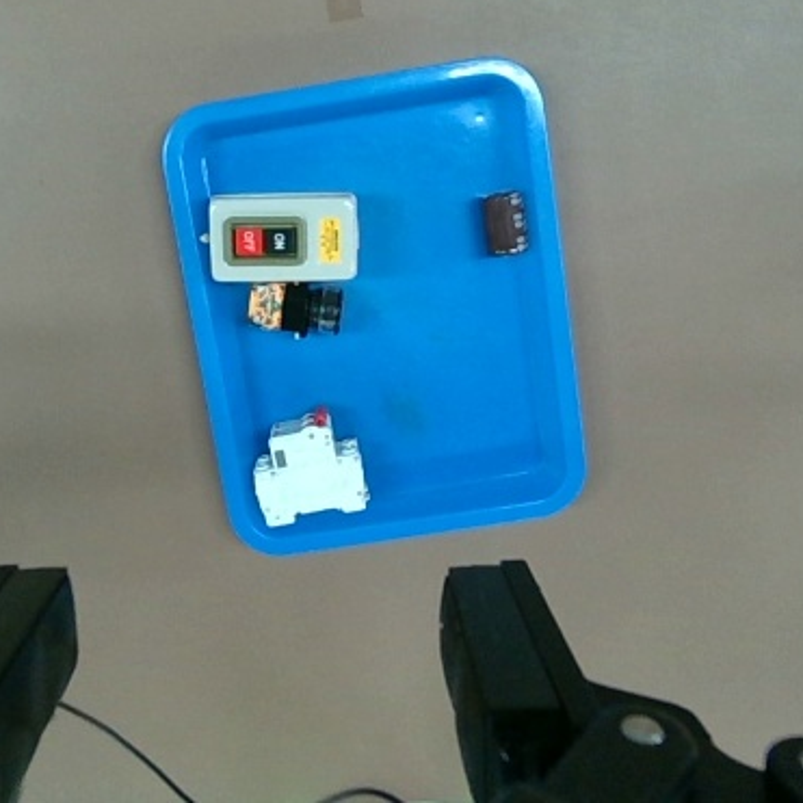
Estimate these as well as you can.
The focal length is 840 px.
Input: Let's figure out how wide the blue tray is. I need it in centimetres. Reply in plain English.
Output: Looks like 26.1 cm.
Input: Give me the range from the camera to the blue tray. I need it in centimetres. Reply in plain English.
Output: Somewhere near 62.5 cm.
